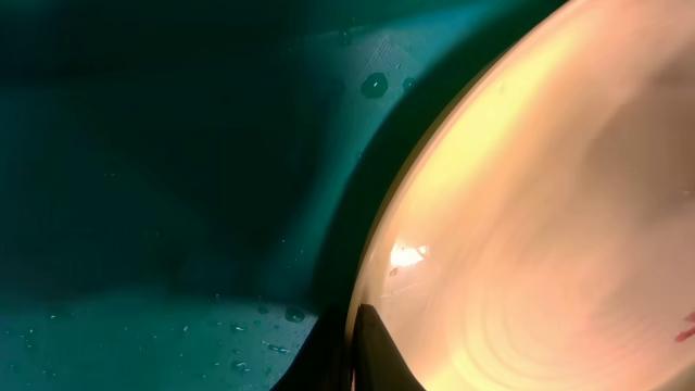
deeper of the spot at [340, 277] and the spot at [121, 55] ... The spot at [340, 277]
the spot at [505, 143] observed depth ... 9.0 centimetres
closer to camera (the spot at [327, 114] vs the spot at [670, 178]) ... The spot at [327, 114]
closest to lens, the spot at [305, 178] or the spot at [603, 219] ... The spot at [305, 178]
